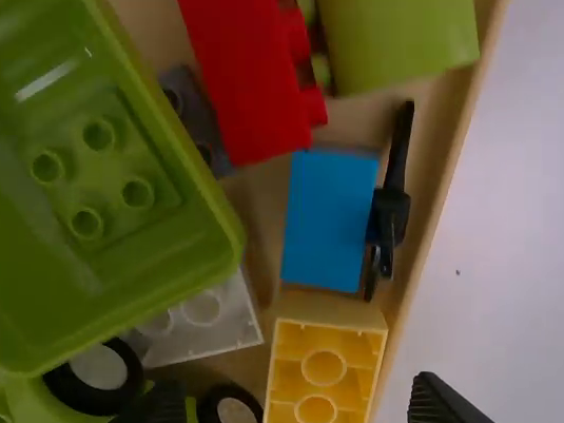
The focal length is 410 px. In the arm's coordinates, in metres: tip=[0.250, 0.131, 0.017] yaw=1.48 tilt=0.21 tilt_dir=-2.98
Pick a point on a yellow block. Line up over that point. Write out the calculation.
Yellow block: at (325, 391)
Where the gripper would land: (303, 345)
Gap right in the image: about 0.007 m
Gap up in the image: about -0.016 m
Image right, in the arm's axes = (cos(yaw), sin(yaw)) = (cos(1.48), sin(1.48)) = (0.091, 0.996)
Image up, in the arm's axes = (-sin(yaw), cos(yaw)) = (-0.996, 0.091)
Move = gap right * image right + gap up * image up = 0.007 * (0.091, 0.996) + (-0.016) * (-0.996, 0.091) = (0.017, 0.006) m
Target = tip + move = (0.250, 0.131) + (0.017, 0.006) = (0.267, 0.137) m
Distance to move = sqrt(0.017^2 + 0.006^2) = 0.018 m
Lined up before moving (within 0.02 m)? 0.018 < 0.02, so yes
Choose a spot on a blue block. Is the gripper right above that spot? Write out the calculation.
Blue block: at (331, 218)
Where the gripper would land: (303, 345)
Gap right in the image: about 0.008 m
Gap up in the image: about 0.039 m
Image right, in the arm's axes = (cos(yaw), sin(yaw)) = (cos(1.48), sin(1.48)) = (0.091, 0.996)
Image up, in the arm's axes = (-sin(yaw), cos(yaw)) = (-0.996, 0.091)
Move = gap right * image right + gap up * image up = 0.008 * (0.091, 0.996) + 0.039 * (-0.996, 0.091) = (-0.038, 0.012) m
Target = tip + move = (0.250, 0.131) + (-0.038, 0.012) = (0.212, 0.143) m
Distance to move = sqrt((-0.038)^2 + 0.012^2) = 0.040 m
Lined up (within 0.02 m)? 0.040 >= 0.02, so no
